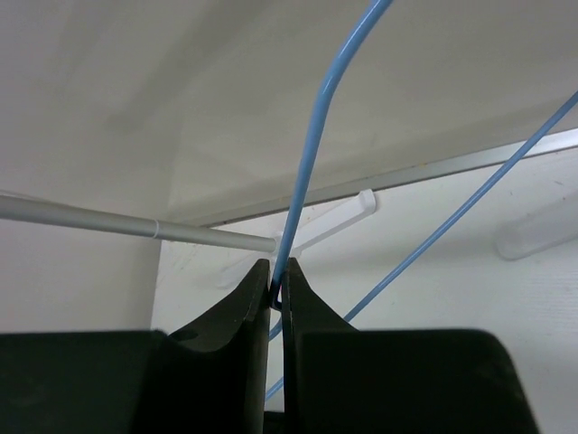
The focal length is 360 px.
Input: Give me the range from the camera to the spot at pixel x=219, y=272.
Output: 740mm.
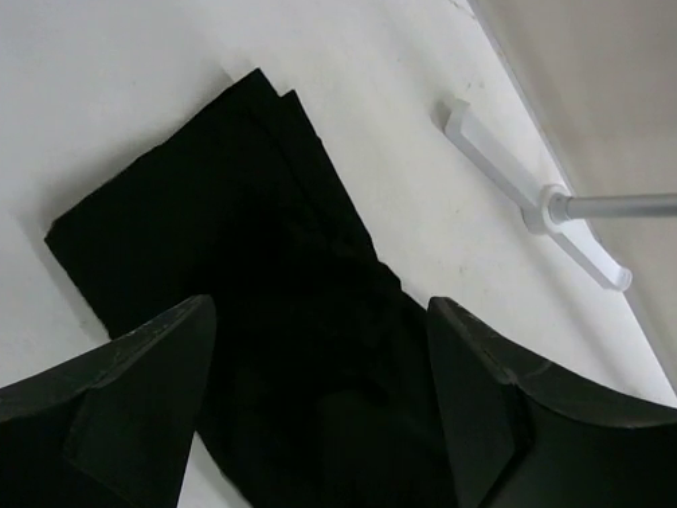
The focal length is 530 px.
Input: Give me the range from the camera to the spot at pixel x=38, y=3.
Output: 326mm.
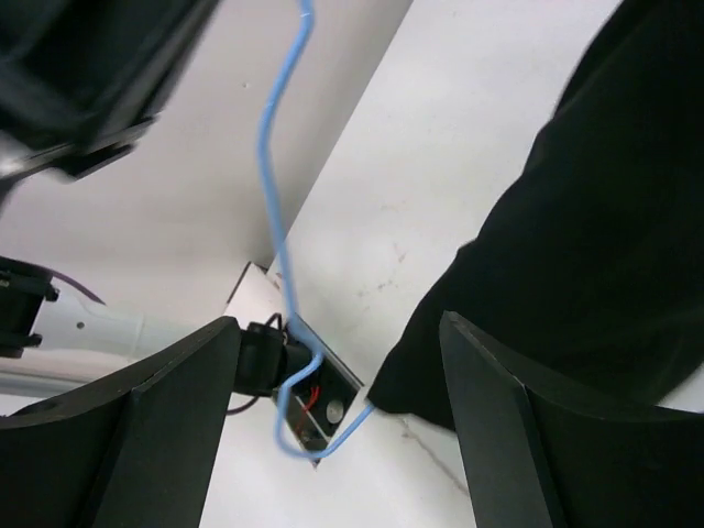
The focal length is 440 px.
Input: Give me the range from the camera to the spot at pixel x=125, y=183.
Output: 666mm.
